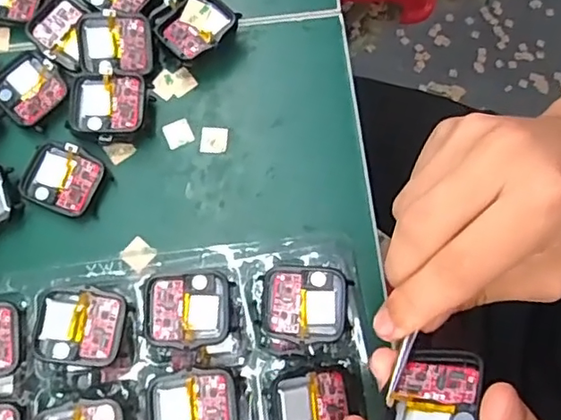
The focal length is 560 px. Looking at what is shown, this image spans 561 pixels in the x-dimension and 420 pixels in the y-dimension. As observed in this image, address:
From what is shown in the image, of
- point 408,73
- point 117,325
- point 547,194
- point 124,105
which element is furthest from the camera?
point 408,73

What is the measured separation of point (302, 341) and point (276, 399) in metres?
0.031

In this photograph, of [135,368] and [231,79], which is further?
[231,79]

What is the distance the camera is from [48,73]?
335 millimetres

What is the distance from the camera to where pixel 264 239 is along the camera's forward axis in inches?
12.77

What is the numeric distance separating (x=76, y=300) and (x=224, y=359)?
0.082m

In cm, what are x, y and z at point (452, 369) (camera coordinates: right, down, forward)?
(6.5, 6.0, 21.7)

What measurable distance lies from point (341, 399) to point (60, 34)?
0.872 feet

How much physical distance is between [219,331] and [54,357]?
82mm

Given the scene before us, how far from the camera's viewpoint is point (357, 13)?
1161mm

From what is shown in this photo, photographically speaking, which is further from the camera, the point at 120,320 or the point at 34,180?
the point at 34,180

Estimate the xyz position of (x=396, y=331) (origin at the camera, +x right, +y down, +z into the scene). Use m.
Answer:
(0.046, 0.048, 0.226)

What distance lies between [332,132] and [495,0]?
1019mm

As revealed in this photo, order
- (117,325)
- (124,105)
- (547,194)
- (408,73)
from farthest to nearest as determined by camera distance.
(408,73) → (124,105) → (117,325) → (547,194)

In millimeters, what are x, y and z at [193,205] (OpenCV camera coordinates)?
(-51, -3, 331)

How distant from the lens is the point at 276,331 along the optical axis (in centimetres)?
29.3

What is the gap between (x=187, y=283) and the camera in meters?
0.294

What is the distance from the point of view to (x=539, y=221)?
202 millimetres

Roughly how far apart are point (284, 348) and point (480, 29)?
1047 millimetres

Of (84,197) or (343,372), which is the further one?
(84,197)

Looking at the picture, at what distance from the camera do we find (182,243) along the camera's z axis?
1.071 feet

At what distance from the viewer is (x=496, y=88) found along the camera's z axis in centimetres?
112.2

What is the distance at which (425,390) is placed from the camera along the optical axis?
0.217 metres
